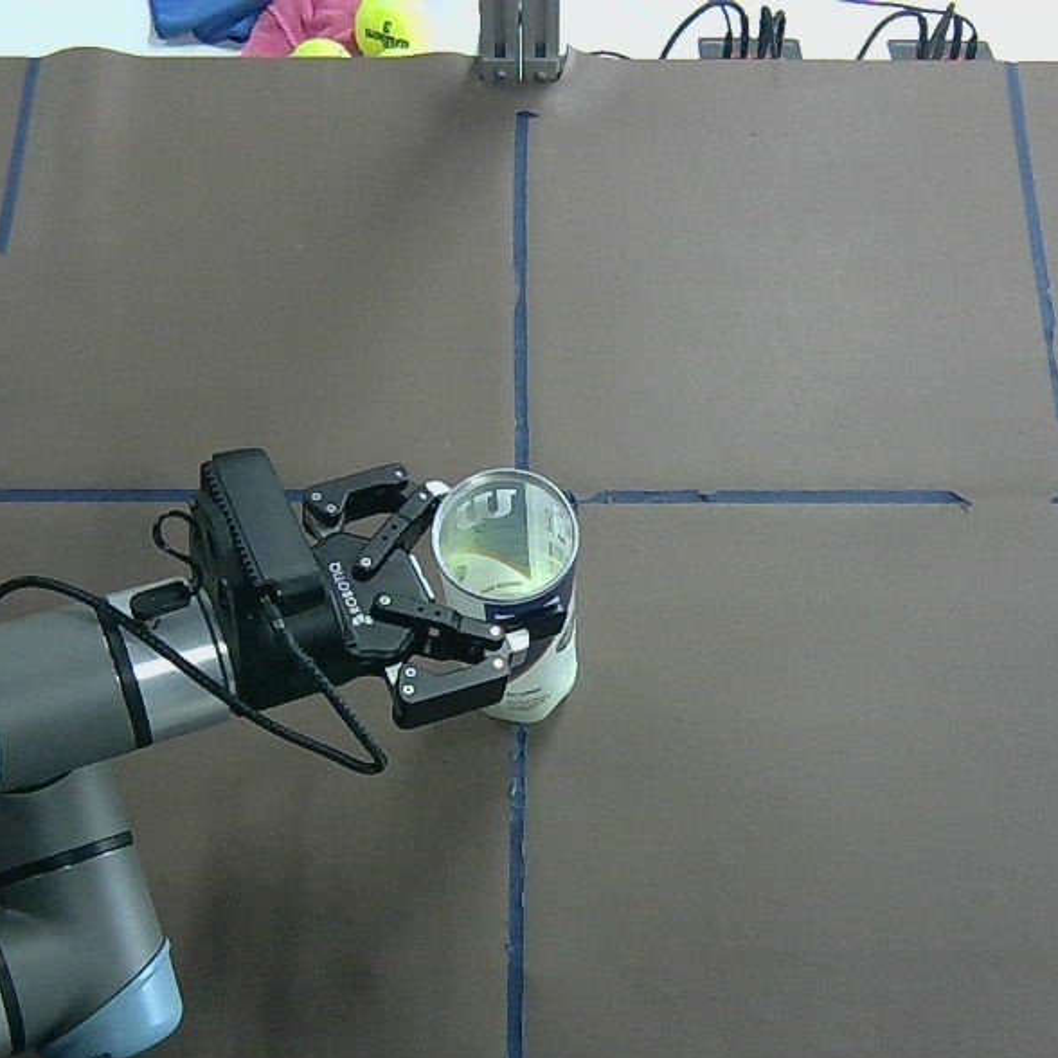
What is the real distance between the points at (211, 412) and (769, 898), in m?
0.524
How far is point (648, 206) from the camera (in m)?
0.985
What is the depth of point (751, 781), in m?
0.825
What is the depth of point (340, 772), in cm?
82.3
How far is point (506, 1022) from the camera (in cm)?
76.8
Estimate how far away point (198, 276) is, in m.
0.965
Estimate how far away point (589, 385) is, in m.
0.933
